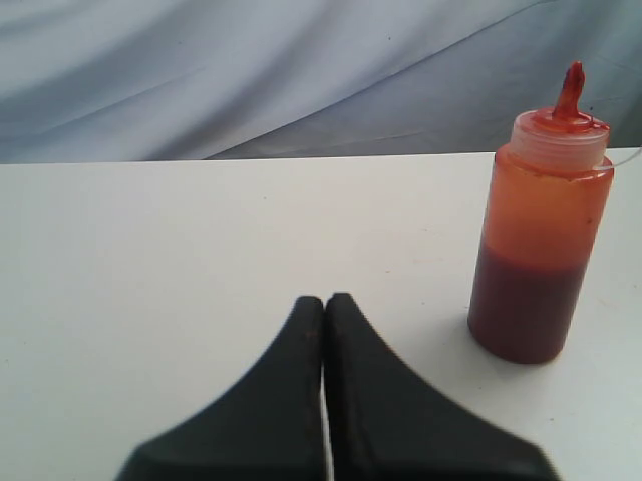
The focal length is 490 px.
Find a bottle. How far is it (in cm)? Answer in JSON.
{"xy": [552, 180], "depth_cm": 29.3}
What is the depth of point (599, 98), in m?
1.168
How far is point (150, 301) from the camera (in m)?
0.437
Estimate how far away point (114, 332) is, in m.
0.405
